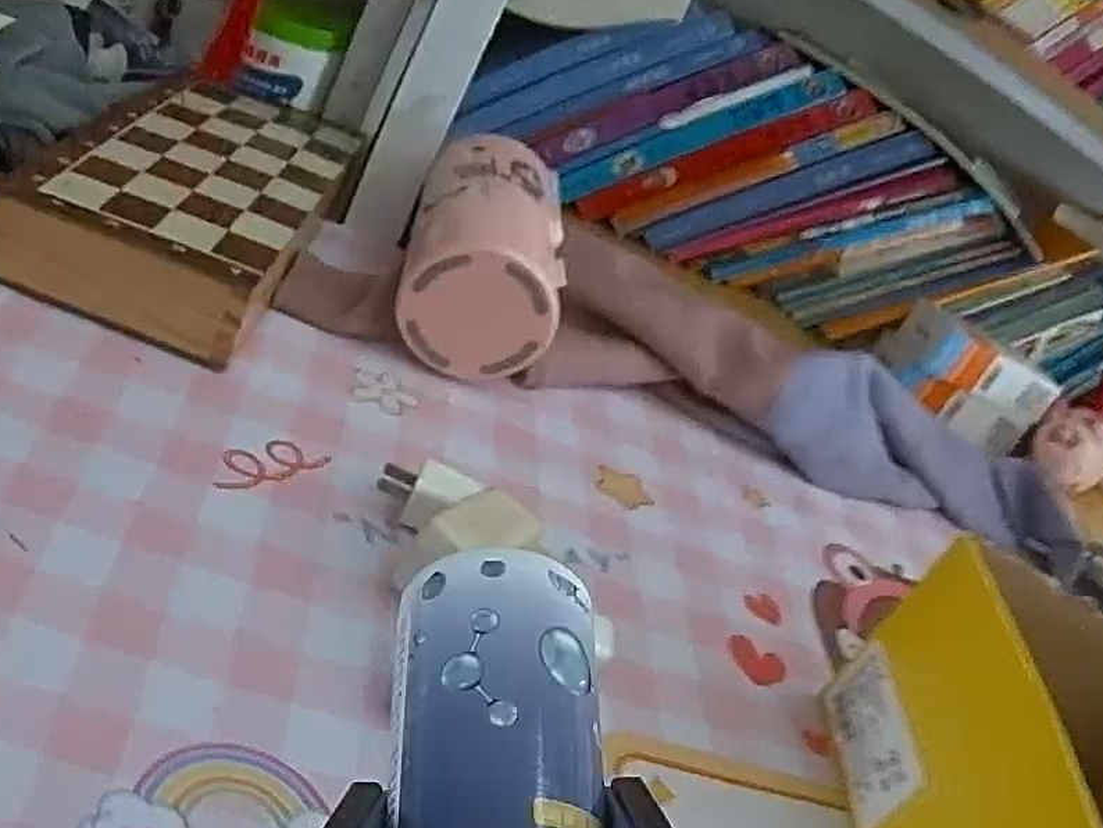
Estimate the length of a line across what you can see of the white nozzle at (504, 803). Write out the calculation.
Real span ≈ 2.9 cm
Opposite edges: (387, 802), (608, 805)
Span in the image = √((608 − 387)² + (805 − 802)²) = 221 px
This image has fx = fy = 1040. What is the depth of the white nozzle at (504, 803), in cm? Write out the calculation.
Distance from the camera = focal length × real span ÷ span in the image = 1040 × 2.9 ÷ 221 = 13.6 cm
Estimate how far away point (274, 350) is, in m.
0.517
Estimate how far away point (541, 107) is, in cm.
69.1
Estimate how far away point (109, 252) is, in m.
0.448
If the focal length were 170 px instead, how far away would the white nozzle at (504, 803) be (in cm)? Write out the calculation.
Distance from the camera = focal length × real span ÷ span in the image = 170 × 2.9 ÷ 221 = 2.2 cm
